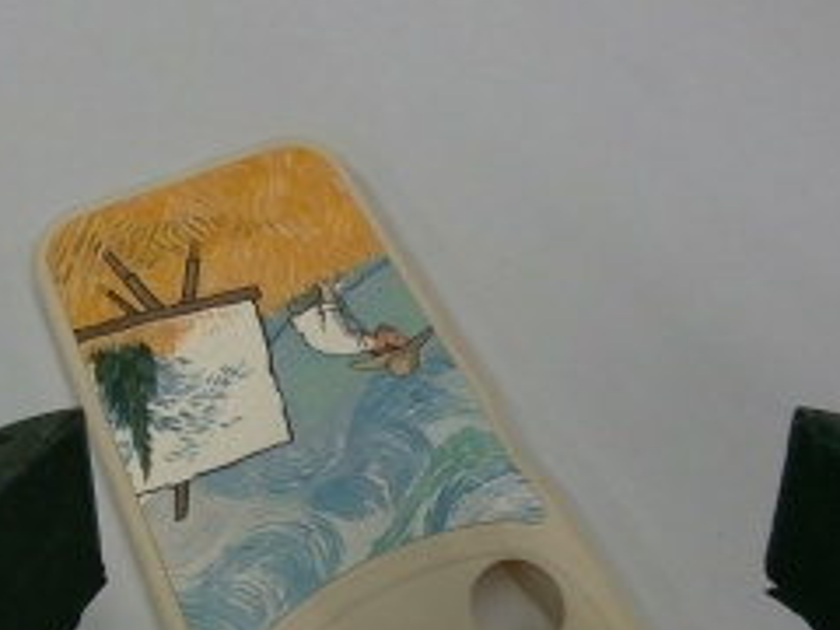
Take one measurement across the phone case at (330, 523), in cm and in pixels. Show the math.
Actual span: about 8.0 cm
Endpoints: (150, 597), (520, 446)
Span in pixels = sqrt((520 - 150)^2 + (597 - 446)^2) = 400 px
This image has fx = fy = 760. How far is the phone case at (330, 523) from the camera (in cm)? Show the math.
Depth = focal length * actual span / span in pixels = 760 * 8.0 / 400 = 15.2 cm
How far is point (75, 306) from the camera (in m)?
0.170
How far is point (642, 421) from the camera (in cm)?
17.6
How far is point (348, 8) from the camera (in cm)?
23.5
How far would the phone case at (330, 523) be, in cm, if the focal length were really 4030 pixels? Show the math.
Depth = focal length * actual span / span in pixels = 4030 * 8.0 / 400 = 80.6 cm
